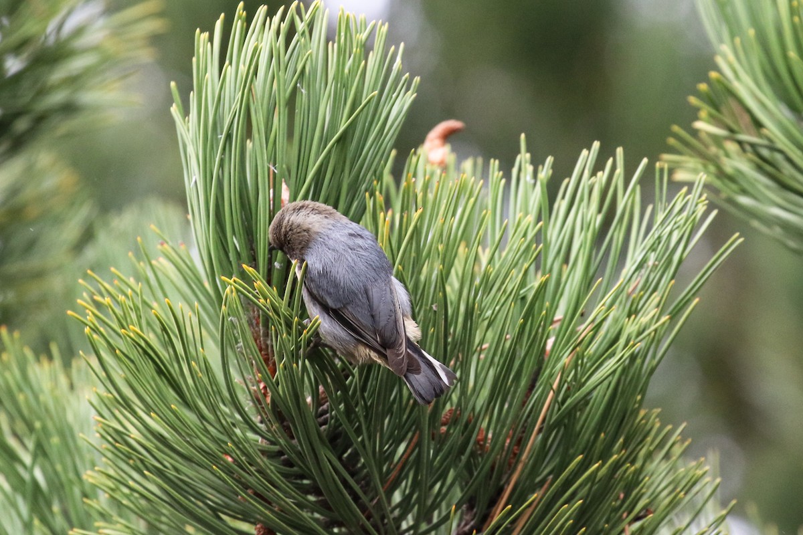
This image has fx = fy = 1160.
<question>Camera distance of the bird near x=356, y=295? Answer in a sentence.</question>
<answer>The bird near x=356, y=295 sits about 0.462 meters away.</answer>
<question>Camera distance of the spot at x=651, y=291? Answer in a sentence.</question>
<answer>The spot at x=651, y=291 sits about 0.443 meters away.</answer>
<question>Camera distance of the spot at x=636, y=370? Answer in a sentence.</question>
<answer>The spot at x=636, y=370 sits about 0.431 meters away.</answer>
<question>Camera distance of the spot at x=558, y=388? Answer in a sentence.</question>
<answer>The spot at x=558, y=388 sits about 0.424 meters away.</answer>
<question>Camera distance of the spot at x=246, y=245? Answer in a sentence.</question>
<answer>The spot at x=246, y=245 sits about 0.430 meters away.</answer>
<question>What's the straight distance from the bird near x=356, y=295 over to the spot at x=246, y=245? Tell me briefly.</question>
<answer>About 0.054 meters apart.</answer>
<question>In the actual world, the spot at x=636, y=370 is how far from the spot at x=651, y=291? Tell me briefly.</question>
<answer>Best guess: 0.033 meters.</answer>
